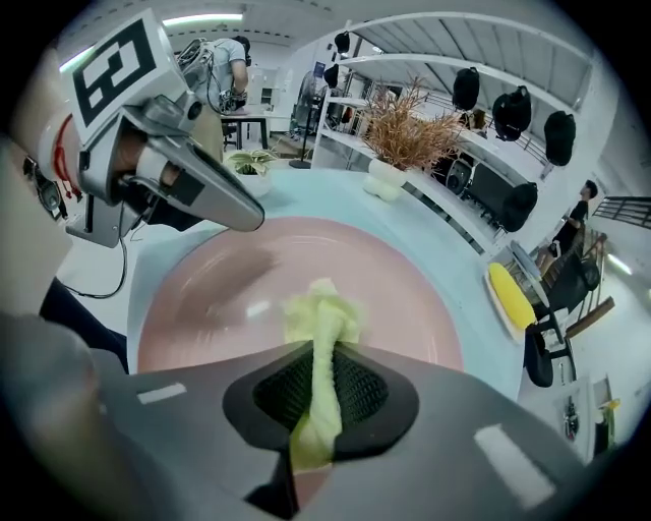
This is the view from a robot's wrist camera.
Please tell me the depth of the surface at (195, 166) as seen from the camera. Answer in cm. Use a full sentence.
The surface at (195, 166) appears at a camera distance of 7.0 cm.
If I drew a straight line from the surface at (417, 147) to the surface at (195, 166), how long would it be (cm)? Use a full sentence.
A string stretched from the surface at (417, 147) to the surface at (195, 166) would measure 33.8 cm.
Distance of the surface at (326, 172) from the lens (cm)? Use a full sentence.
Looking through the camera, the surface at (326, 172) is about 37.2 cm away.
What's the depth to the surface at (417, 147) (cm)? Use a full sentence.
The scene depth at the surface at (417, 147) is 22.3 cm.
